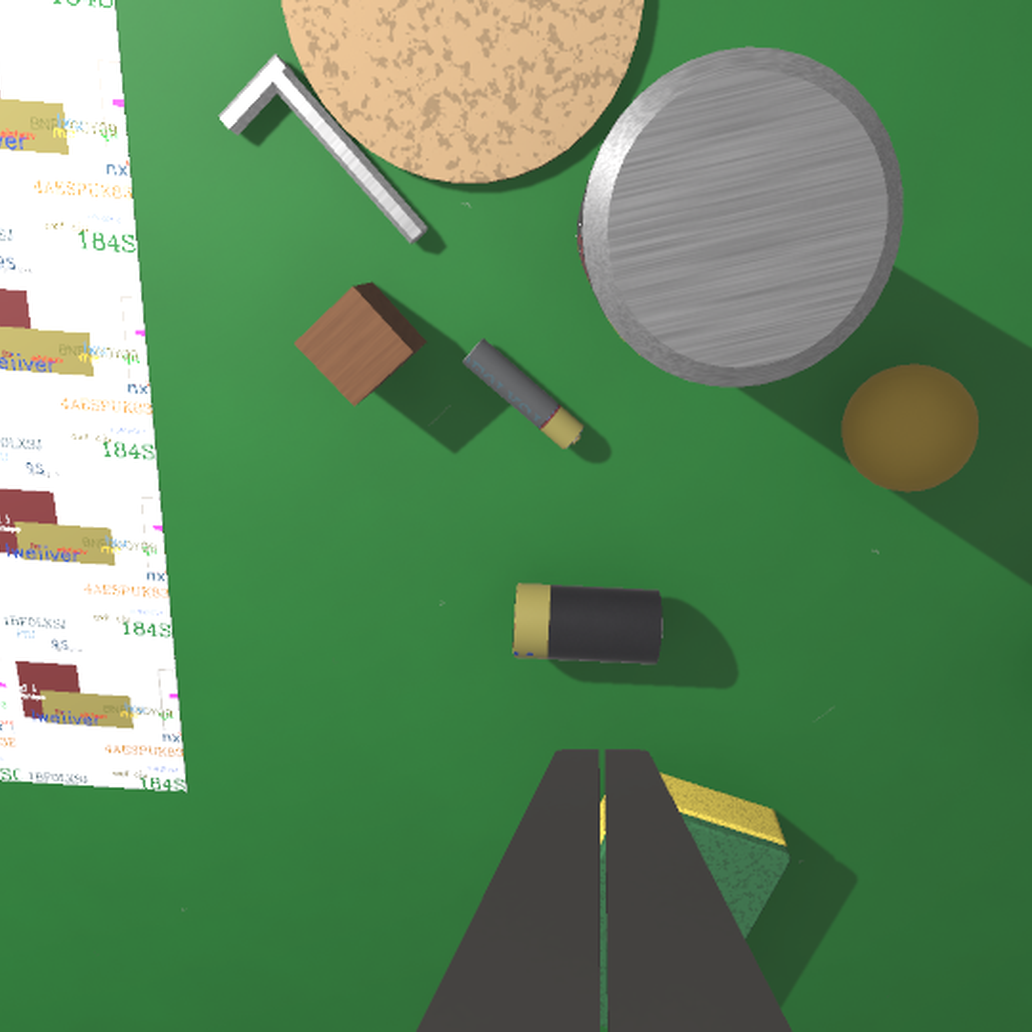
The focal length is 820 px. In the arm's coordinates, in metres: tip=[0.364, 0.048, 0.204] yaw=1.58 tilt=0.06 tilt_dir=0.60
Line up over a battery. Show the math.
Battery: pixel (524, 394)
Going straight down, the gripper lands at: (582, 436)
Error right in the picture ≈ -0.019 m
Error up in the picture ≈ 0.017 m
Picture right, in the arm's axes = (cos(yaw), sin(yaw)) = (cos(1.58), sin(1.58)) = (-0.009, 1.000)
Picture up, in the arm's axes = (-sin(yaw), cos(yaw)) = (-1.000, -0.009)
Move = error right * picture right + error up * picture up = -0.019 * (-0.009, 1.000) + 0.017 * (-1.000, -0.009) = (-0.017, -0.019) m
Goal = tip + move = (0.364, 0.048) + (-0.017, -0.019) = (0.347, 0.029) m
Length of the move = sqrt((-0.017)^2 + (-0.019)^2) = 0.025 m
Already lined up (within 0.02 m)? 0.025 >= 0.02, so no
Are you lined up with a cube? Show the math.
Cube: pixel (360, 343)
Going straight down, the gripper lands at: (582, 436)
Error right in the picture ≈ -0.066 m
Error up in the picture ≈ 0.037 m
Picture right, in the arm's axes = (cos(yaw), sin(yaw)) = (cos(1.58), sin(1.58)) = (-0.009, 1.000)
Picture up, in the arm's axes = (-sin(yaw), cos(yaw)) = (-1.000, -0.009)
Move = error right * picture right + error up * picture up = -0.066 * (-0.009, 1.000) + 0.037 * (-1.000, -0.009) = (-0.036, -0.066) m
Goal = tip + move = (0.364, 0.048) + (-0.036, -0.066) = (0.328, -0.018) m
Length of the move = sqrt((-0.036)^2 + (-0.066)^2) = 0.075 m
Lined up (within 0.02 m)? 0.075 >= 0.02, so no
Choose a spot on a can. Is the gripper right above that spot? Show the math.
Can: pixel (742, 216)
Going straight down, the gripper lands at: (582, 436)
Error right in the picture ≈ 0.026 m
Error up in the picture ≈ 0.067 m
Picture right, in the arm's axes = (cos(yaw), sin(yaw)) = (cos(1.58), sin(1.58)) = (-0.009, 1.000)
Picture up, in the arm's axes = (-sin(yaw), cos(yaw)) = (-1.000, -0.009)
Move = error right * picture right + error up * picture up = 0.026 * (-0.009, 1.000) + 0.067 * (-1.000, -0.009) = (-0.067, 0.025) m
Goal = tip + move = (0.364, 0.048) + (-0.067, 0.025) = (0.297, 0.073) m
Length of the move = sqrt((-0.067)^2 + 0.025^2) = 0.072 m
Lined up (within 0.02 m)? 0.072 >= 0.02, so no
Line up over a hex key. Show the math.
Hex key: pixel (325, 132)
Going straight down, the gripper lands at: (582, 436)
Error right in the picture ≈ -0.075 m
Error up in the picture ≈ 0.096 m
Picture right, in the arm's axes = (cos(yaw), sin(yaw)) = (cos(1.58), sin(1.58)) = (-0.009, 1.000)
Picture up, in the arm's axes = (-sin(yaw), cos(yaw)) = (-1.000, -0.009)
Move = error right * picture right + error up * picture up = -0.075 * (-0.009, 1.000) + 0.096 * (-1.000, -0.009) = (-0.095, -0.076) m
Goal = tip + move = (0.364, 0.048) + (-0.095, -0.076) = (0.269, -0.028) m
Length of the move = sqrt((-0.095)^2 + (-0.076)^2) = 0.122 m
Already lined up (within 0.02 m)? 0.122 >= 0.02, so no
